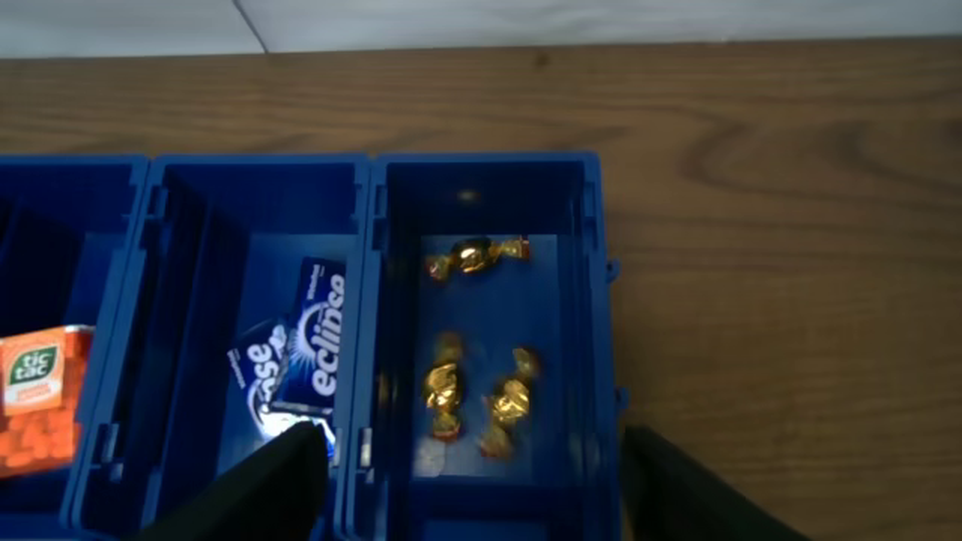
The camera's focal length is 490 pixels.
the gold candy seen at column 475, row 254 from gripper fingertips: 180 mm.
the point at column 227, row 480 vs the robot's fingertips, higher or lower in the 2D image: Lower.
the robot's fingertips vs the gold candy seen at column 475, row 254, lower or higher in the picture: Lower.
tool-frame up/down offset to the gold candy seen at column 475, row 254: 46 mm down.
